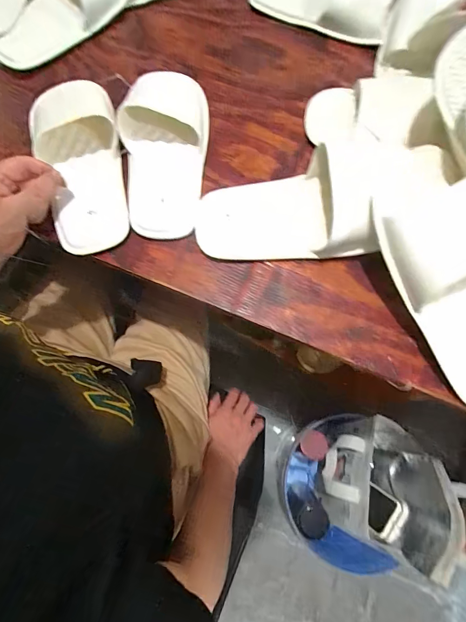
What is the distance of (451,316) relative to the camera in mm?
329

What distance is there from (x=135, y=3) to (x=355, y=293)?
20.88 inches

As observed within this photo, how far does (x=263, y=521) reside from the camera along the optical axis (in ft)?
2.914

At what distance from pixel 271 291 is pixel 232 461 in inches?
11.52

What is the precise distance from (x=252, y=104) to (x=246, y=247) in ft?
0.690

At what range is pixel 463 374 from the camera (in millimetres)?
331

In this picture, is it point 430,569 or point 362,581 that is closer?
point 430,569

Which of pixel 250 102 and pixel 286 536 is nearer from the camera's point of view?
pixel 250 102

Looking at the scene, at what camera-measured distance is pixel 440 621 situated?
32.24 inches

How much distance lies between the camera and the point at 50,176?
36.1 cm

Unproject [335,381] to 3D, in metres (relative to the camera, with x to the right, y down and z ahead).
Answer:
(0.282, 0.193, 0.935)

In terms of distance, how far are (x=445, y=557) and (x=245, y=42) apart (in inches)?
32.95

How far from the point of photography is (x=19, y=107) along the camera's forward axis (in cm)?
46.3

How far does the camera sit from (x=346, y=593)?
0.854 m

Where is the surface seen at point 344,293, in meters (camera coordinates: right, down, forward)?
(0.121, -0.019, 0.369)

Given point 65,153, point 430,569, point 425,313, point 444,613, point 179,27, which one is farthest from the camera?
point 444,613

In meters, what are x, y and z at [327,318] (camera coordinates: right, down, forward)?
(0.100, 0.008, 0.362)

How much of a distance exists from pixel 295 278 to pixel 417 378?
0.514 ft

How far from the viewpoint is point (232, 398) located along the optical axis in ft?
1.924

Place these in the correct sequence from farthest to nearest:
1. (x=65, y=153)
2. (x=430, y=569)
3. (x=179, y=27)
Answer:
(x=430, y=569), (x=179, y=27), (x=65, y=153)

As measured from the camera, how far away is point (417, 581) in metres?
0.838

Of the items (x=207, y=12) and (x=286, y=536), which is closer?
(x=207, y=12)

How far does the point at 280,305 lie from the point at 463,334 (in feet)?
0.583
